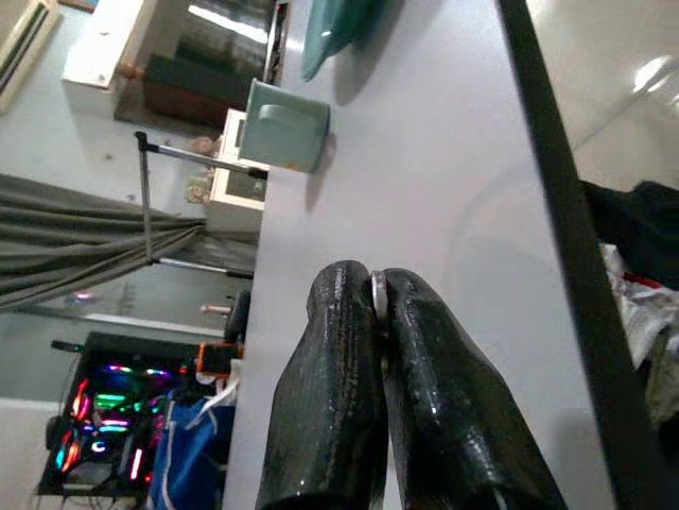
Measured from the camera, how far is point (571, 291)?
11.2cm

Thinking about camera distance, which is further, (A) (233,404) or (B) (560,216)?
(A) (233,404)

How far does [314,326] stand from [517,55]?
0.447 feet

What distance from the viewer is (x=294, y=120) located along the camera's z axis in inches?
15.69

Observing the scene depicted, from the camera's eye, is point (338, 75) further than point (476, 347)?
Yes

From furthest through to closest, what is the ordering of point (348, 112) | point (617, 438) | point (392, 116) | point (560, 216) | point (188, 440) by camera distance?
1. point (188, 440)
2. point (348, 112)
3. point (392, 116)
4. point (560, 216)
5. point (617, 438)

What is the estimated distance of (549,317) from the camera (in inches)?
4.52

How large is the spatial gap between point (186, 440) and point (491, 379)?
837 millimetres

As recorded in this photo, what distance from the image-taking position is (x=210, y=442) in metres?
0.780

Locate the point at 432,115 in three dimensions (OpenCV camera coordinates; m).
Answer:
(0.045, -0.064, 0.204)

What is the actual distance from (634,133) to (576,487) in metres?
0.973

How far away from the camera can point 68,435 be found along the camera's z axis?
117.3 cm

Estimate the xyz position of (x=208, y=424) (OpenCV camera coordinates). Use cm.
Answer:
(-23.8, 31.8, 79.3)

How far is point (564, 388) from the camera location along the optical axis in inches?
4.14

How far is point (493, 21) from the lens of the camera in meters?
0.170

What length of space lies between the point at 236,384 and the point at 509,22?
769 millimetres

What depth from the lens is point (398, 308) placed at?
0.256 ft

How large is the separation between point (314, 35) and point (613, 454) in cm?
39.8

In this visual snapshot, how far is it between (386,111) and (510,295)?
172 millimetres

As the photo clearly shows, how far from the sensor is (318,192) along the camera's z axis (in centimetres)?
40.2

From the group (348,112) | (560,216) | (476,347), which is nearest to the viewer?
(476,347)

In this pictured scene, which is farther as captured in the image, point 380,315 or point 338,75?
point 338,75

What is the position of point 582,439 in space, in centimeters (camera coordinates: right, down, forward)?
(5.6, 4.3, 9.8)
